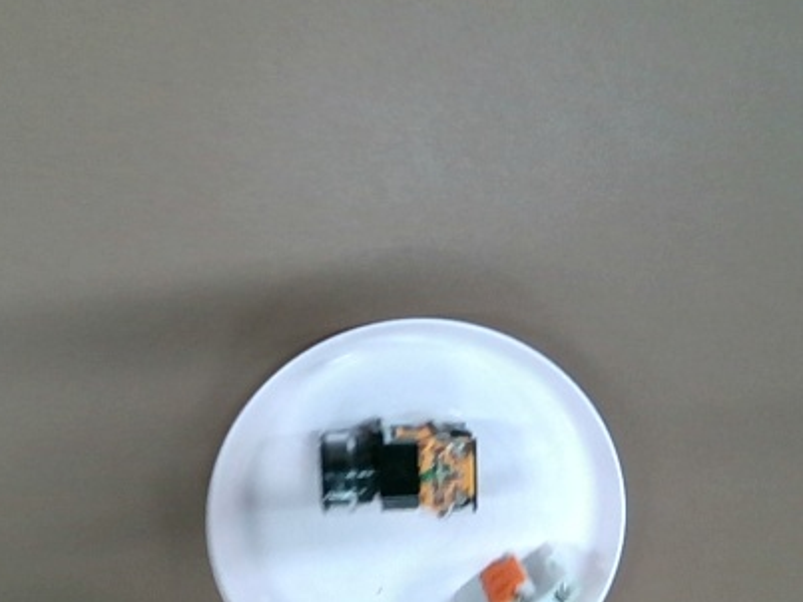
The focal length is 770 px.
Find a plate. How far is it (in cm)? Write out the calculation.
Location: (335, 593)
Edges: (208, 517), (624, 517)
Size in the image = 624 - 208 = 416 px
Physical size ≈ 18.8 cm
Depth = focal length · physical size / size in the image = 770 · 18.8 / 416 = 34.8 cm
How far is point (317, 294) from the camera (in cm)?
33.8
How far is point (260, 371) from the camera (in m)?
0.34
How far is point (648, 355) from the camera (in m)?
0.35
